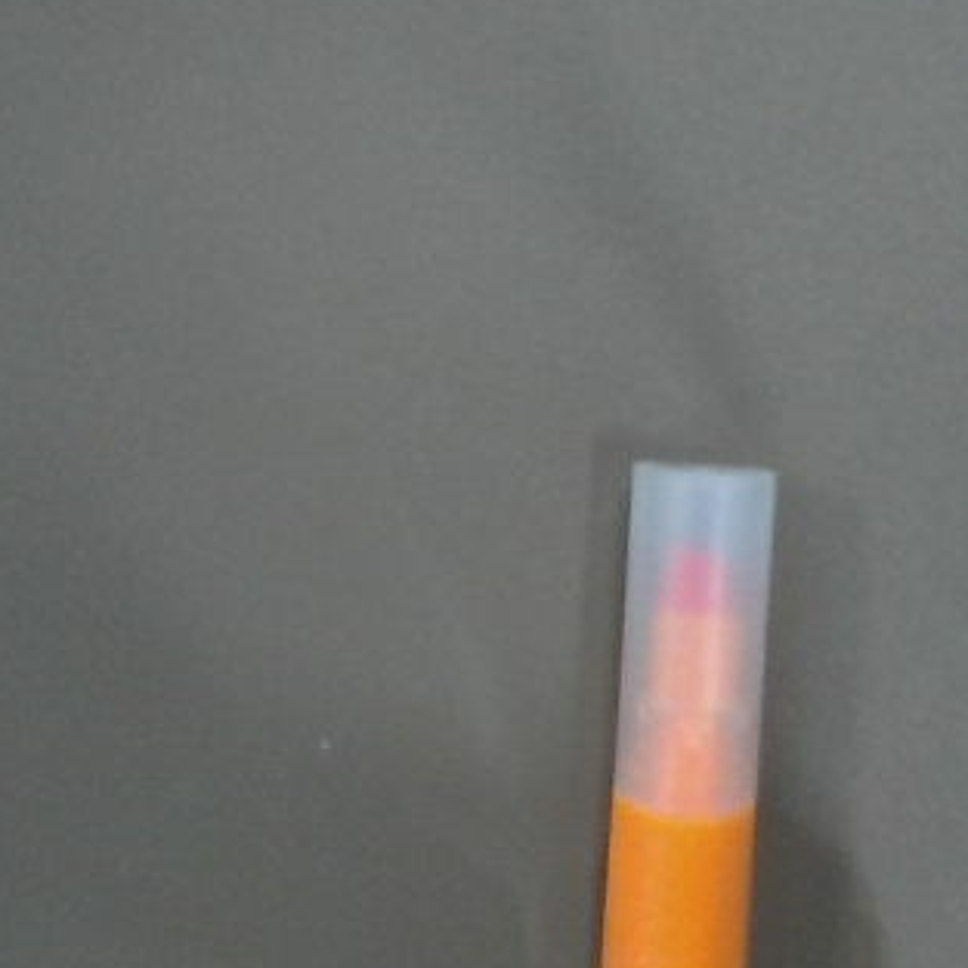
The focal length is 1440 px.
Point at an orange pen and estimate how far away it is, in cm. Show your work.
Position in the image: (703, 521)
Edge pixels: (617, 753), (756, 761)
Span in the image = √((756 − 617)² + (761 − 753)²) = 139 px
Actual span ≈ 1.5 cm
Depth = focal length × actual span ÷ span in the image = 1440 × 1.5 ÷ 139 = 15.5 cm
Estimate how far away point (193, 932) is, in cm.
15.9
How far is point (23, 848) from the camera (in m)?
0.158
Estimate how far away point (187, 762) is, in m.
0.160
